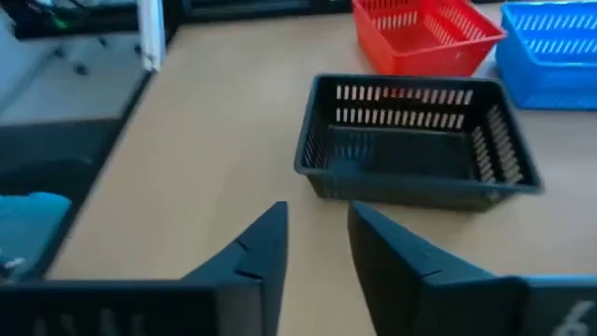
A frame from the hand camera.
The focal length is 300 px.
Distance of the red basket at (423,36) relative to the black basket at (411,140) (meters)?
0.201 m
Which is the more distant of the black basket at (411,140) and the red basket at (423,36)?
the red basket
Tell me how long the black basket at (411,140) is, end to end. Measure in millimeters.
163 mm
